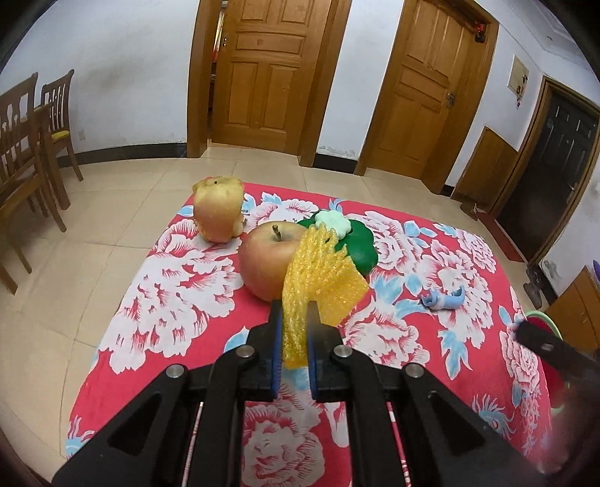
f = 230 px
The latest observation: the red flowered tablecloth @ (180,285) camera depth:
19.2 centimetres
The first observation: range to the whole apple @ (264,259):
16.4 centimetres
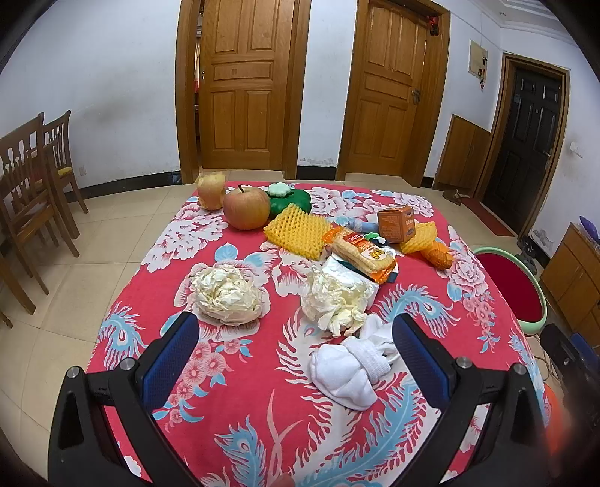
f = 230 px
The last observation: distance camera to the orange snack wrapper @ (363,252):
25.6 centimetres
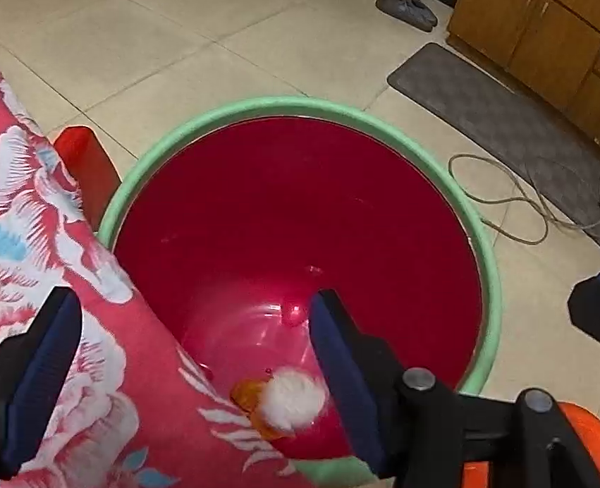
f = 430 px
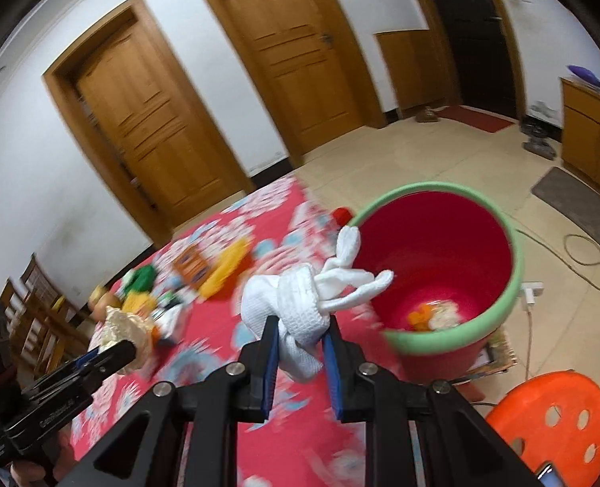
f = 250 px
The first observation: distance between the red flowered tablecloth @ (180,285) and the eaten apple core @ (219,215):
7.5 centimetres
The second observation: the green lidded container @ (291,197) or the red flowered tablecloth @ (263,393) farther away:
The green lidded container
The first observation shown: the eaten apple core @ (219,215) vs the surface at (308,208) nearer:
The eaten apple core @ (219,215)
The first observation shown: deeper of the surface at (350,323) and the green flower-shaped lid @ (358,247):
The green flower-shaped lid @ (358,247)
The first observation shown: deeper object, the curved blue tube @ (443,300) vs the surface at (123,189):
The surface at (123,189)
